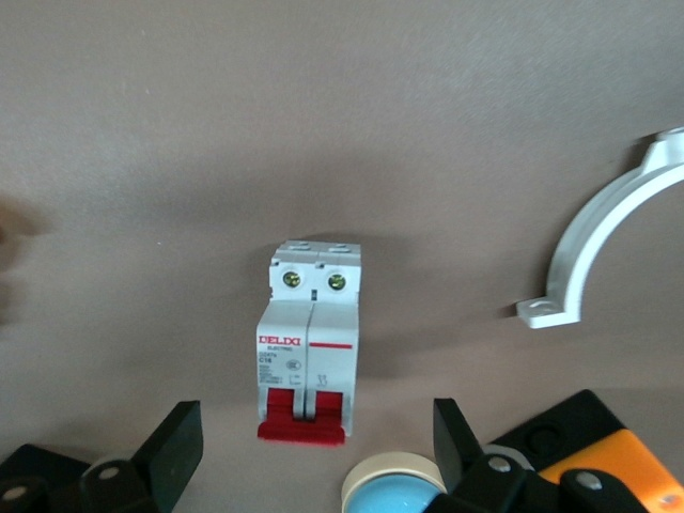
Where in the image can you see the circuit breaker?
(311, 342)

